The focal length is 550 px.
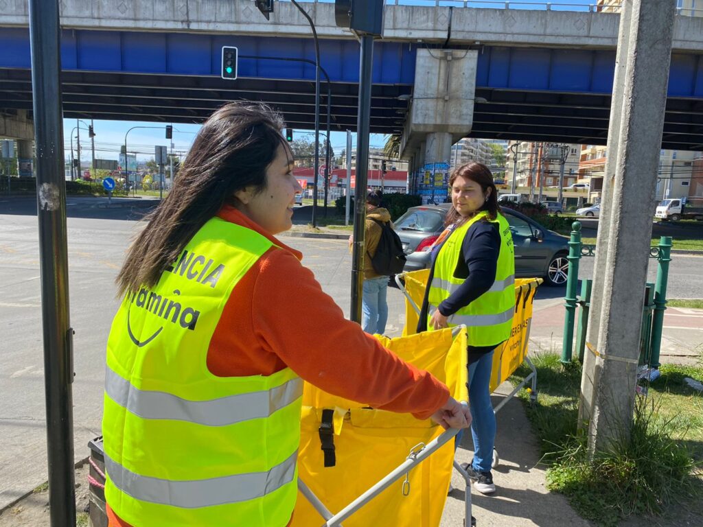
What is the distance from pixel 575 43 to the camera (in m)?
21.3

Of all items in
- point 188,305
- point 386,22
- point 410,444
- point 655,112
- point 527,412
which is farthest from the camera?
point 386,22

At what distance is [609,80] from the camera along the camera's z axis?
21969 millimetres

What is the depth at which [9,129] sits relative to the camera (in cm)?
4022

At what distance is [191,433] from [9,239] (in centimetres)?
1639

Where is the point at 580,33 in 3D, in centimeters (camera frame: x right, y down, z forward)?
(879, -884, 2111)

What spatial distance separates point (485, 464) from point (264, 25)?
2185cm

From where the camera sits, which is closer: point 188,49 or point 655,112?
point 655,112

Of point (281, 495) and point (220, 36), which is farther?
point (220, 36)

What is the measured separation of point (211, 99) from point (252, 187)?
27749 mm

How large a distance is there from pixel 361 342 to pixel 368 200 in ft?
15.4

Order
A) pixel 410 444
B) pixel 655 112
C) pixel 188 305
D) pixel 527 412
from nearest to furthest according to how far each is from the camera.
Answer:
pixel 188 305 < pixel 410 444 < pixel 655 112 < pixel 527 412

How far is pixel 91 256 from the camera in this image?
1266cm

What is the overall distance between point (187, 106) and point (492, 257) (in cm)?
3227

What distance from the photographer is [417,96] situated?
22906 mm

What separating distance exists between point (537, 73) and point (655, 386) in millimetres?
20347

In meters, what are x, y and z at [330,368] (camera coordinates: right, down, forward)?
(-0.05, 0.26, 1.36)

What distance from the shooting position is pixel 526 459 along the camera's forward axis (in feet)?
11.9

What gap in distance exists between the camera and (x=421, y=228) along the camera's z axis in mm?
9555

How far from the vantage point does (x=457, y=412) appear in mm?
1669

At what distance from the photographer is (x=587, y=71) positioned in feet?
72.6

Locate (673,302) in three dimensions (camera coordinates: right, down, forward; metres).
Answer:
(5.31, 0.65, 9.06)

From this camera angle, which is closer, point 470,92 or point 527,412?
point 527,412
